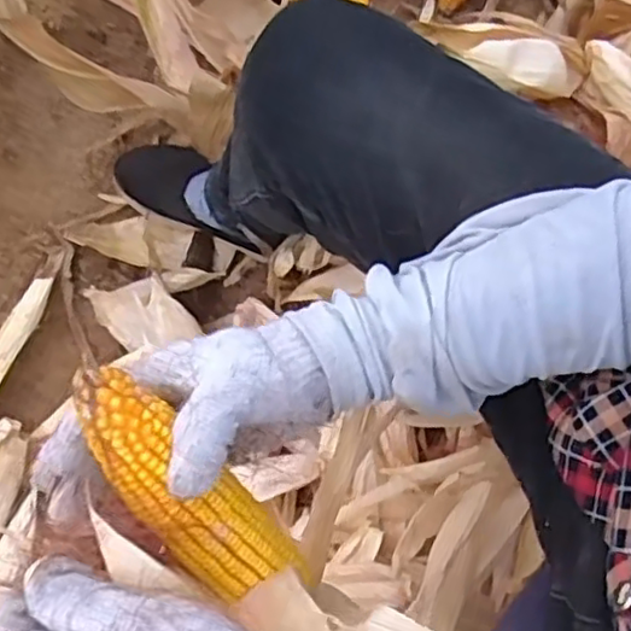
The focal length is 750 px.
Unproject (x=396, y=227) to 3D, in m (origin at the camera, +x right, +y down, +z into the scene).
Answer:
(0.051, -0.053, 0.453)

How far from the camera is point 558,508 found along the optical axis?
458 mm

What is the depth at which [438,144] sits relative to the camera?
1.462 ft

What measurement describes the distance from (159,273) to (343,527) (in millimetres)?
373

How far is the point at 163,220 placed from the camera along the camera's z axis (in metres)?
0.959

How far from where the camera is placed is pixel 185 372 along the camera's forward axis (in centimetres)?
41.3

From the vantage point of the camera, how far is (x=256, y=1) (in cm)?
98.3

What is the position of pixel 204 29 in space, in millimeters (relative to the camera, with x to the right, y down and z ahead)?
(-118, -316, 862)

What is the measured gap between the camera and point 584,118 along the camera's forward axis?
2.295ft

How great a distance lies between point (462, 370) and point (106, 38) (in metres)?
0.738

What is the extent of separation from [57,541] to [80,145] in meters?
0.683

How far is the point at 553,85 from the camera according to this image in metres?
0.682

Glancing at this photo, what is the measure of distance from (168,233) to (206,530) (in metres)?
0.600

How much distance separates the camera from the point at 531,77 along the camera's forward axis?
66.4 centimetres

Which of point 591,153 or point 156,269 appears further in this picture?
point 156,269

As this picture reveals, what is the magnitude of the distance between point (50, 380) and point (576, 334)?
70.1 cm

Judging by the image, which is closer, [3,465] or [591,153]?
[591,153]

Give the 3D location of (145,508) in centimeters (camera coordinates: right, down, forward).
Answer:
(-8.5, 10.0, 40.0)

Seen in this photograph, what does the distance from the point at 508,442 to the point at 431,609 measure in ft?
0.745

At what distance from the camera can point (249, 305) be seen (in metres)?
0.901
